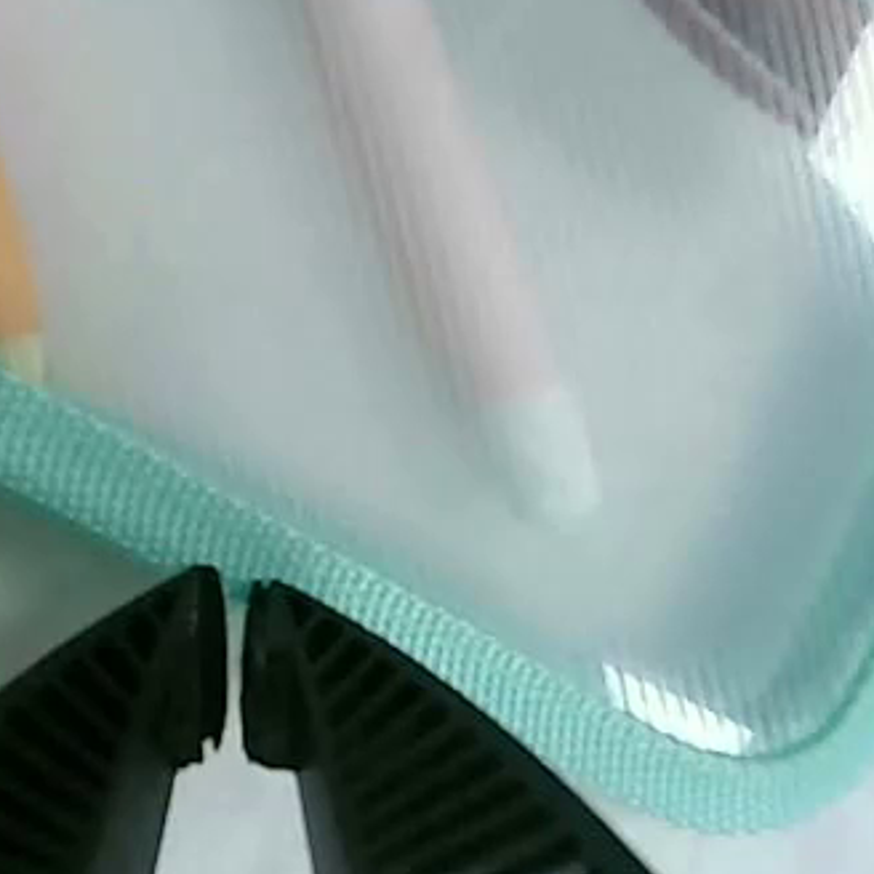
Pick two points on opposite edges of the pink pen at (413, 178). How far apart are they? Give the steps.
True span ≈ 1.8 cm
Opposite edges: (366, 195), (481, 155)
Span in the image = √((481 − 366)² + (195 − 155)²) = 122 px
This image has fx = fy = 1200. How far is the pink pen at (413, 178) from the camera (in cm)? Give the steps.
Depth = focal length × true span ÷ span in the image = 1200 × 1.8 ÷ 122 = 17.7 cm
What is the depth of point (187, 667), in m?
0.120
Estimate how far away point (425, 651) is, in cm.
15.7
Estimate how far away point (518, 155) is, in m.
0.173
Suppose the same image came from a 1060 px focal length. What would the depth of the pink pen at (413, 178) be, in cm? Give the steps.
Depth = focal length × true span ÷ span in the image = 1060 × 1.8 ÷ 122 = 15.6 cm
